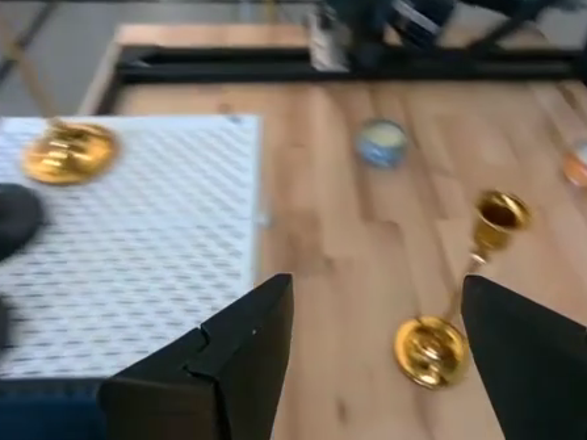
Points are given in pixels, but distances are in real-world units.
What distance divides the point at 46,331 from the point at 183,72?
47.2 centimetres

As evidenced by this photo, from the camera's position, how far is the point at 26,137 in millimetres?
365

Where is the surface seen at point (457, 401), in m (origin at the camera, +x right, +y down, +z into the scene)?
(0.147, 0.163, 0.365)

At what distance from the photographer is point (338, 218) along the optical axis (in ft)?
1.628

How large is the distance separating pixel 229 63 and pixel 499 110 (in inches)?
16.49

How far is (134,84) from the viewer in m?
0.646

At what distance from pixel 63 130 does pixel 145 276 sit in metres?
0.145

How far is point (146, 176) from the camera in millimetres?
336

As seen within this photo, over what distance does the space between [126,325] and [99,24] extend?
2.582 meters

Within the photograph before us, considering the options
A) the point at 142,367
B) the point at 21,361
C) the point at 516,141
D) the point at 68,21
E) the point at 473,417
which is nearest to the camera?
the point at 142,367

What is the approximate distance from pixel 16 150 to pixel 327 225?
0.967 ft

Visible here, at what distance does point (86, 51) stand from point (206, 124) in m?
2.209

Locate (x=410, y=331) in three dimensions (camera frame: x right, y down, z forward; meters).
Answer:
(0.113, 0.108, 0.400)

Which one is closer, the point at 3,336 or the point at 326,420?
the point at 3,336

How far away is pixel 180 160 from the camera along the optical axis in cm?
34.7

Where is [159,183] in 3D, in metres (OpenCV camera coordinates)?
(-0.099, -0.028, 0.332)

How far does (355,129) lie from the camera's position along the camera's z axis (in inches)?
23.10

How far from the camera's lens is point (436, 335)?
1.296ft

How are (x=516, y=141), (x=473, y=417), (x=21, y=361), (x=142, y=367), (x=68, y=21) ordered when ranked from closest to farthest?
(x=142, y=367) → (x=21, y=361) → (x=473, y=417) → (x=516, y=141) → (x=68, y=21)

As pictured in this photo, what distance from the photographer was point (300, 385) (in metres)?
0.383

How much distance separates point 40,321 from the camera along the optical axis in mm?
266

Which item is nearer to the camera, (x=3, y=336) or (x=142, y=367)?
(x=142, y=367)
